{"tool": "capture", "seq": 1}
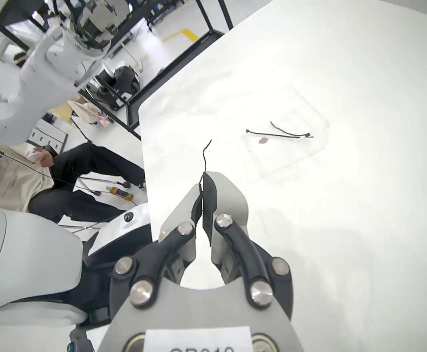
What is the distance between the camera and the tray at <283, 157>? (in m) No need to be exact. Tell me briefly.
Roughly 0.22 metres from the viewpoint.
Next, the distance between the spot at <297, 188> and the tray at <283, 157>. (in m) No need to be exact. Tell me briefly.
Around 0.05 metres, point to point.
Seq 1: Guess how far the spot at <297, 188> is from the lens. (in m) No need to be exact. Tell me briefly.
Somewhere near 0.20 metres.
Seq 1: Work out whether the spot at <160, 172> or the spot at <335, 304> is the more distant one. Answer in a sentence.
My answer is the spot at <160, 172>.
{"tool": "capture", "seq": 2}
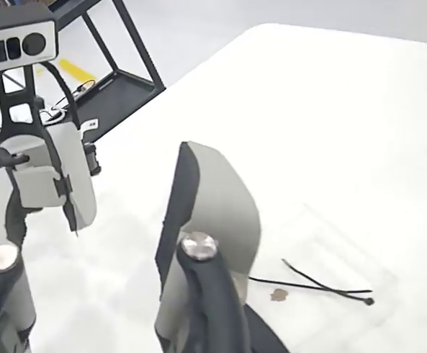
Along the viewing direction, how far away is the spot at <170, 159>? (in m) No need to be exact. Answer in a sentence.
The depth is 0.49 metres.
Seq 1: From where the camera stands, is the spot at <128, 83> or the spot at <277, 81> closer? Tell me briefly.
Looks like the spot at <277, 81>.
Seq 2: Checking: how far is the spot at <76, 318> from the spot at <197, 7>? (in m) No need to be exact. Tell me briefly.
Just about 2.57 metres.
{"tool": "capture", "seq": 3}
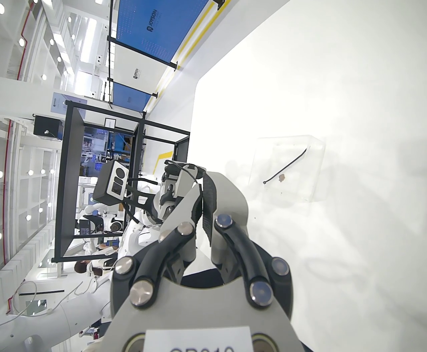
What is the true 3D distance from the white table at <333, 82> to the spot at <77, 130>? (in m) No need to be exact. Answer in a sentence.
My estimate is 1.10 metres.
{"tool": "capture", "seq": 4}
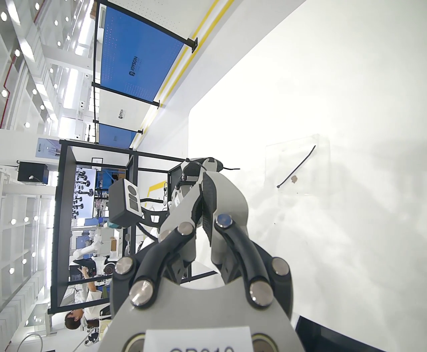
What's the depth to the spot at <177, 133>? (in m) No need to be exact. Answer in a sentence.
The camera is 2.35 metres from the spot at <177, 133>.
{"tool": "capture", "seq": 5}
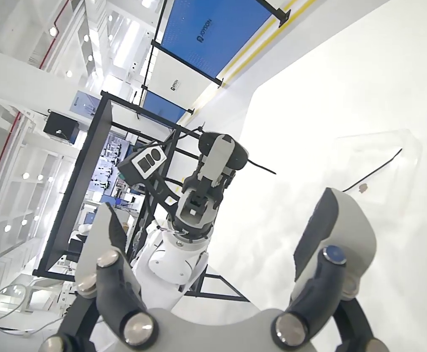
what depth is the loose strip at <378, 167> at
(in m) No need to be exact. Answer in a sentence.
The depth is 0.27 metres.
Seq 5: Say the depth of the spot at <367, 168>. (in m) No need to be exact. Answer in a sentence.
The spot at <367, 168> sits about 0.28 metres away.
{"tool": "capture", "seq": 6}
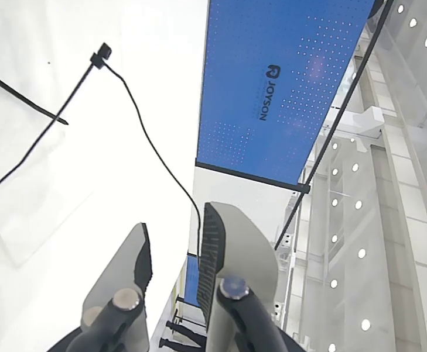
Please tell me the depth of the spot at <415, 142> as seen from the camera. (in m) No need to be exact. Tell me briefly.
Maybe 4.96 metres.
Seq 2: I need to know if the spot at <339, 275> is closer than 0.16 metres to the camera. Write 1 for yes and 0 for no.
0
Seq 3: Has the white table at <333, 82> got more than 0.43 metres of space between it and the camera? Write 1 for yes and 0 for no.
0
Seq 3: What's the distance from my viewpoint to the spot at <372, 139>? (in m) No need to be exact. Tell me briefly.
Close to 0.18 metres.
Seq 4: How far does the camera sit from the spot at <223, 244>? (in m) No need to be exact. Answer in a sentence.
Its depth is about 0.08 metres.
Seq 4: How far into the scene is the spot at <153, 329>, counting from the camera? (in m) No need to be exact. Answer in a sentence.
It's roughly 0.05 metres from the lens.
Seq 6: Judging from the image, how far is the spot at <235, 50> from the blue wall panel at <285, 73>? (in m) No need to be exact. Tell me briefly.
Close to 0.37 metres.
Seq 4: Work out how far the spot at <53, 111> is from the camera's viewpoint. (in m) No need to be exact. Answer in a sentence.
Its depth is about 3.85 metres.
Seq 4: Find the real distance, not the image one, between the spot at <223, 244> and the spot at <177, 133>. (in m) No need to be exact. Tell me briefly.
~2.43 metres
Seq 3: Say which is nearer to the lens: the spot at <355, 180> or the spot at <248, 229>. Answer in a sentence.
Pretty sure it's the spot at <355, 180>.
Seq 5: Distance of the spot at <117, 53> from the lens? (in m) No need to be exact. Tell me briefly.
Maybe 4.69 metres.
